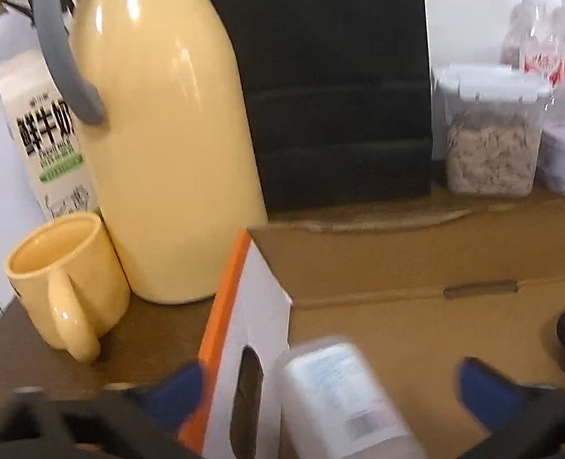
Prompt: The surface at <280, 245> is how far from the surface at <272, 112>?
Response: About 179 mm

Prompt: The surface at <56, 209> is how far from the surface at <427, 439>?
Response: About 384 mm

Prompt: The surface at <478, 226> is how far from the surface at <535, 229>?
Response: About 45 mm

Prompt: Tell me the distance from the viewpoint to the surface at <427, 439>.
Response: About 188 mm

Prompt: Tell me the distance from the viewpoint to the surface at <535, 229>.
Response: About 247 mm

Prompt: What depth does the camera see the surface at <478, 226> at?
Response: About 251 mm

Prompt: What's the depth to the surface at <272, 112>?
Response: About 398 mm

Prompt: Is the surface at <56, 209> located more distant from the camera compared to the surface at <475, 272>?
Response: Yes

